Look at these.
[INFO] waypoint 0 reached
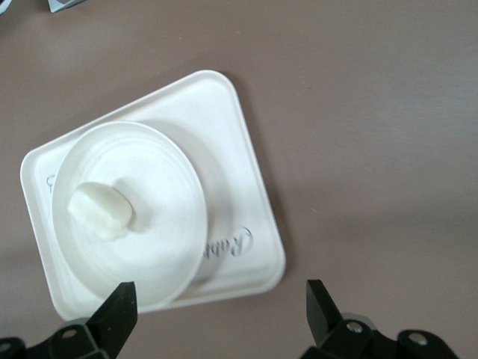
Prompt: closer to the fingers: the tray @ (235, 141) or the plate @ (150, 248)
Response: tray

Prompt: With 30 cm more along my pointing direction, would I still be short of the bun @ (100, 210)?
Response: No.

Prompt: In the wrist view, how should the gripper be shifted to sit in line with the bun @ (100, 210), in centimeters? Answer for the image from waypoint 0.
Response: 12.6 to the left and 1.6 up

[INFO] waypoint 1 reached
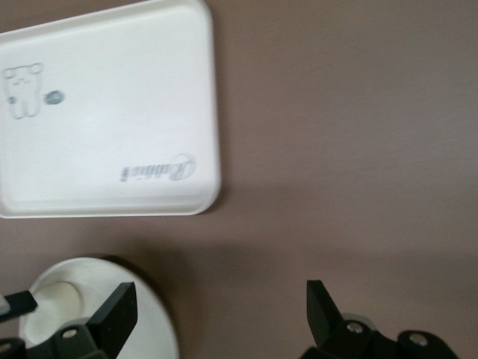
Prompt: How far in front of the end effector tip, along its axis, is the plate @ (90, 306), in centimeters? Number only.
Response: 15.3

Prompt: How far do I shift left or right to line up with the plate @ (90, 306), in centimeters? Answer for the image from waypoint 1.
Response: 15.9 to the left

